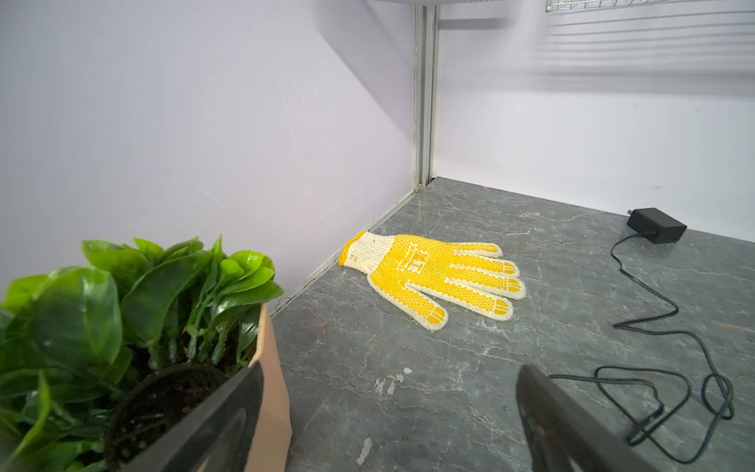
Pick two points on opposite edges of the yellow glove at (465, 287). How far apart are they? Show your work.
Physical size ≈ 18.8 cm
Endpoints: (367, 277), (525, 294)
Apparent size = √((525 - 367)² + (294 - 277)²) = 159 px
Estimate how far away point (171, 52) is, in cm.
22.3
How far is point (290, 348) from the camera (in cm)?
27.9
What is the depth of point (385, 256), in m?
0.37
